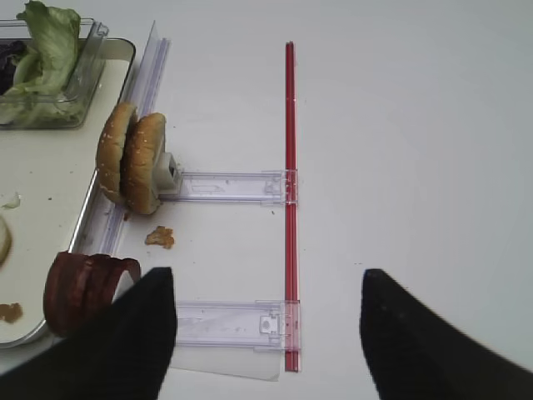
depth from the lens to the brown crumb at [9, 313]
Approx. 33.0 cm

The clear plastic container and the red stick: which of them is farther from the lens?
The clear plastic container

